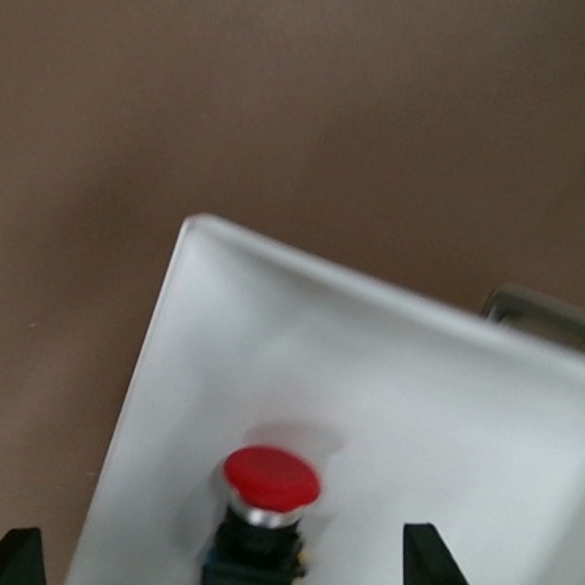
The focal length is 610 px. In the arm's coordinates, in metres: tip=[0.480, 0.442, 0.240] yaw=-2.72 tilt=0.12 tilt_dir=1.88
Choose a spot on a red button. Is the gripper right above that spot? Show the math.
Red button: pixel (269, 476)
Where the gripper would land: (239, 401)
Error right in the image ≈ 0.012 m
Error up in the image ≈ -0.024 m
Image right, in the arm's axes = (cos(yaw), sin(yaw)) = (cos(-2.72), sin(-2.72)) = (-0.912, -0.409)
Image up, in the arm's axes = (-sin(yaw), cos(yaw)) = (0.409, -0.912)
Move = error right · image right + error up · image up = 0.012 · (-0.912, -0.409) + (-0.024) · (0.409, -0.912) = (-0.021, 0.017) m
Goal = tip + move = (0.480, 0.442) + (-0.021, 0.017) = (0.459, 0.459) m
Distance to move = √((-0.021)² + 0.017²) = 0.027 m
Lined up (within 0.02 m)? 0.027 ≥ 0.02, so no
